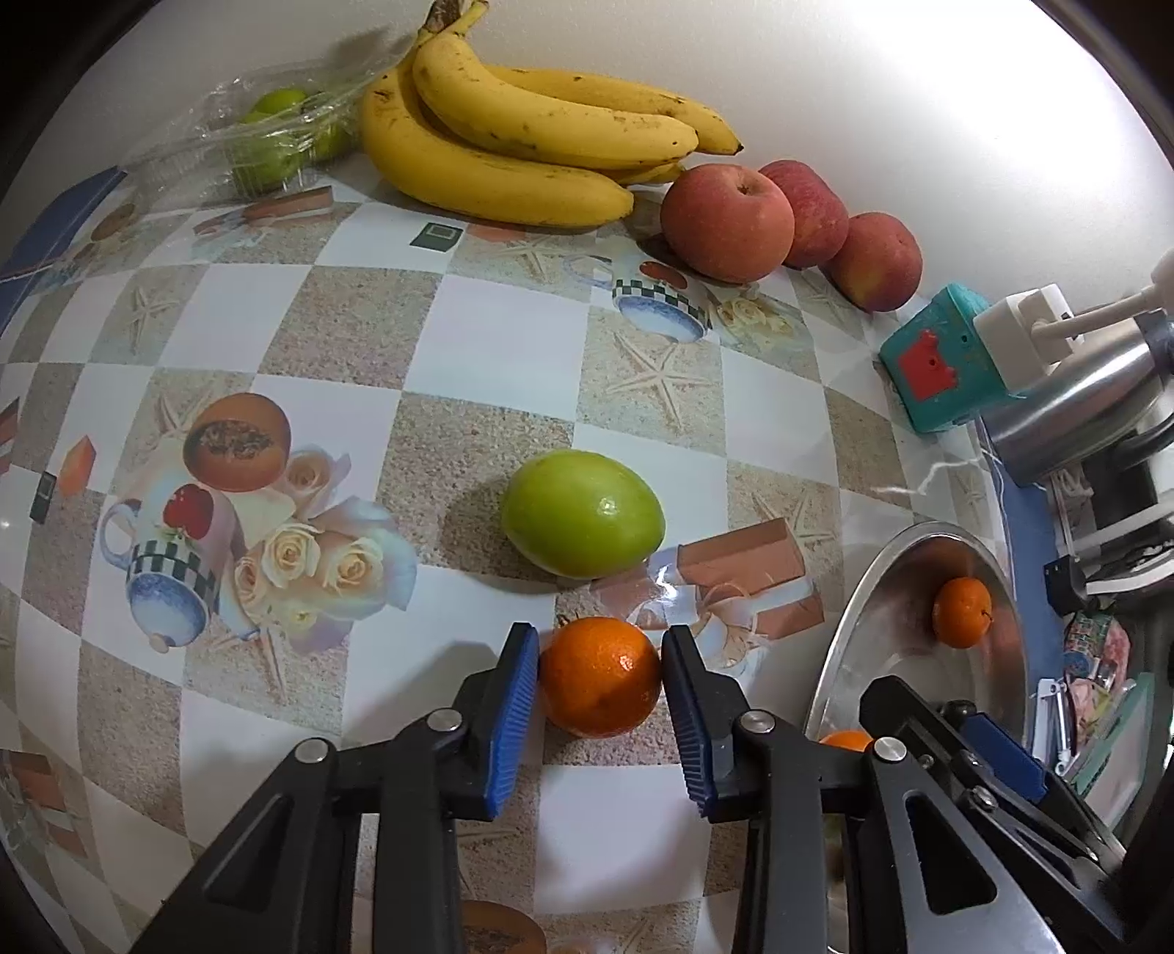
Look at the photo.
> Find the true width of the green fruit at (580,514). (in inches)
2.0 inches, roughly.
